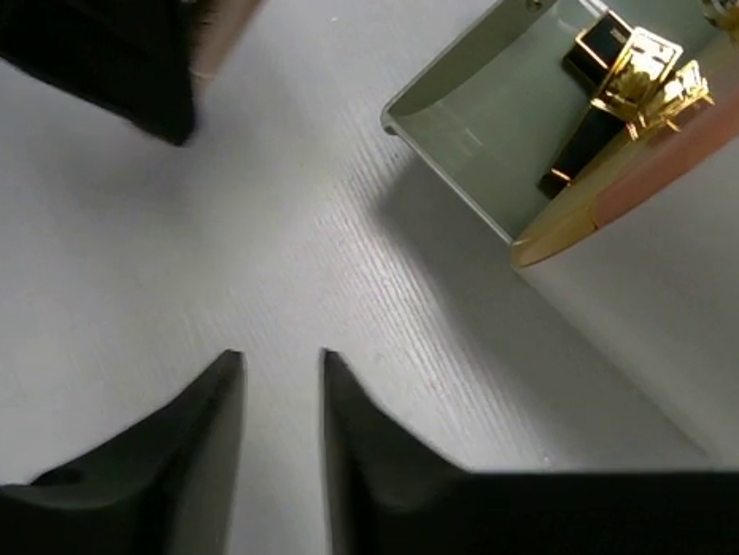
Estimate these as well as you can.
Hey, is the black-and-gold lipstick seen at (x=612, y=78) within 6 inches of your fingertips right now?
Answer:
No
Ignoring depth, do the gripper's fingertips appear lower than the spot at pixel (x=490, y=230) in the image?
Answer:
Yes
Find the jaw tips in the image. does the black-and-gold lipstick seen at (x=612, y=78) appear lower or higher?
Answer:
Higher
